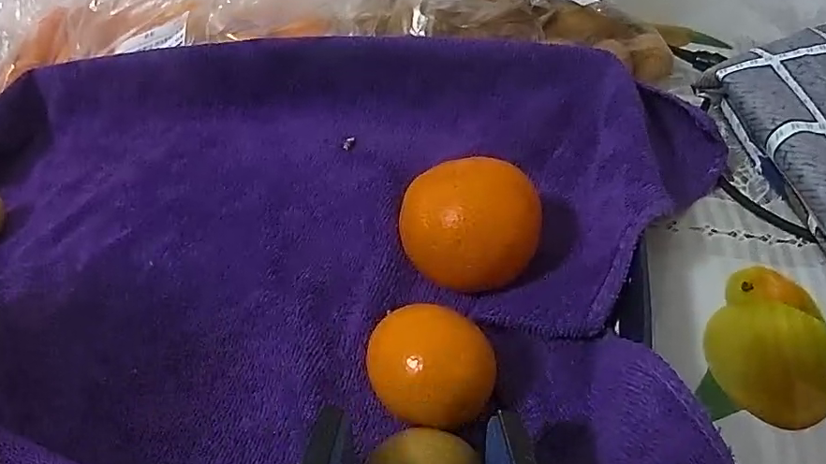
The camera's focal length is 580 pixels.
Input: If I crop a thin strip at a time from the right side, which of the yellow-green fruit located at x=774, y=359 or the large orange located at x=472, y=215 stays in the picture longer?
Output: the large orange
Input: Which direction, right or left as seen in the image, should the large orange located at x=472, y=215 be nudged to get it farther from the yellow-green fruit located at x=774, y=359?
Output: left
Input: Which way must the camera pan, right or left, for the grey checked cloth located at x=805, y=101 to leave the frame without ever passing the middle?
Output: left
Input: If you crop this photo from the bottom edge upward, is the yellow-green fruit located at x=774, y=359 the last of the two to be cut away, compared with the large orange located at x=472, y=215?
Output: no
